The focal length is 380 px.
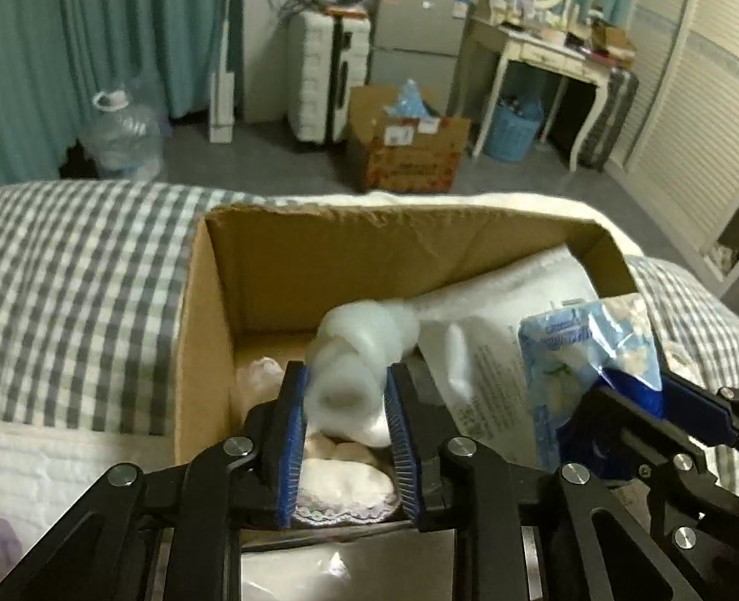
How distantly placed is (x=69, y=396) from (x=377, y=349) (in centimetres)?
19.5

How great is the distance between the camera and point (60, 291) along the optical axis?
0.679 ft

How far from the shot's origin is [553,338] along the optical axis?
12.8 cm

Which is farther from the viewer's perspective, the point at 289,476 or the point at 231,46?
the point at 231,46

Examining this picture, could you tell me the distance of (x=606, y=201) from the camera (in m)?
1.83

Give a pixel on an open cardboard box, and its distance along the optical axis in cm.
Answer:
(318, 258), 17.2 cm

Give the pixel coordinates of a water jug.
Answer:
[120,140]

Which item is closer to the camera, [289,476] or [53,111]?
[289,476]

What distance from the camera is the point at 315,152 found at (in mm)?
1641

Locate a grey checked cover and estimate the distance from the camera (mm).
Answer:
(33, 283), 204 mm

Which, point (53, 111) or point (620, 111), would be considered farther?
point (620, 111)

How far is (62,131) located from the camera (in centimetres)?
123.2

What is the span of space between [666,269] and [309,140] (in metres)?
1.51

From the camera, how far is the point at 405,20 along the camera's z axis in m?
1.23

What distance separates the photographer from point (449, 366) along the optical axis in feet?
0.58

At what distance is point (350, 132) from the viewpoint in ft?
4.81

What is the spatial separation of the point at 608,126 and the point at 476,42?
3.139ft

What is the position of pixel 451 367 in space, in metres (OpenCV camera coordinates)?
(0.039, 0.032, 0.175)

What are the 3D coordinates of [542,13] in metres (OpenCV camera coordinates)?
(0.962, -1.484, 1.446)

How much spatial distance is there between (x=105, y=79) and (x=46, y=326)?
6.340ft
